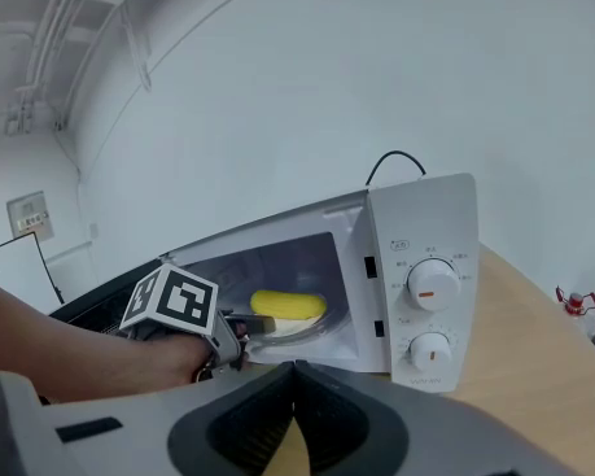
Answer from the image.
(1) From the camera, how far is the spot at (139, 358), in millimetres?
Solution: 127 millimetres
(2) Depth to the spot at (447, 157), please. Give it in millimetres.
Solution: 320 millimetres
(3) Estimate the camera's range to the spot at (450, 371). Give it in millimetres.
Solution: 136 millimetres
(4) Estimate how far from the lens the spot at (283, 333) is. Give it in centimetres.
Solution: 27.8 centimetres
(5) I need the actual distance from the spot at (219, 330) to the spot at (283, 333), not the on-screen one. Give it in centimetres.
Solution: 13.1 centimetres
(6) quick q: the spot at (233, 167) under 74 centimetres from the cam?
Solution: Yes
